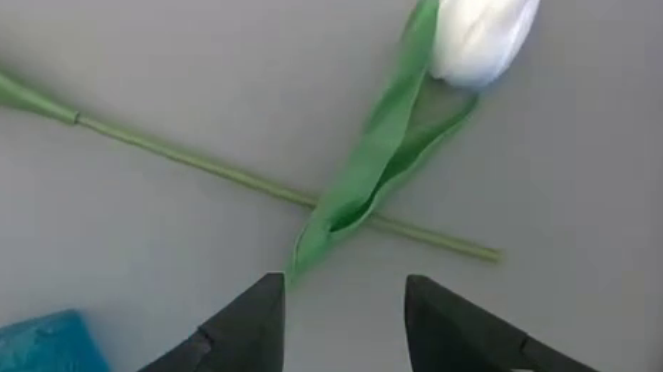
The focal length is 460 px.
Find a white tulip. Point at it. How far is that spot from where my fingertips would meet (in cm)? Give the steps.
Where the fingertips would meet: at (349, 290), depth ≈ 10.9 cm
White tulip: at (491, 12), depth ≈ 13.4 cm
Forward = object depth - fingertip depth = 13.4 - 10.9 = 2.5 cm
Right of the fingertips ≈ 4.4 cm
Down from the fingertips ≈ -7.7 cm
Total distance = √(forward² + right² + down²) = √(2.5² + 4.4² + (-7.7)²) = 9.2 cm
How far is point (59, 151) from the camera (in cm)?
18.7
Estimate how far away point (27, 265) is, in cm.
20.8
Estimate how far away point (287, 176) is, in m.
0.18
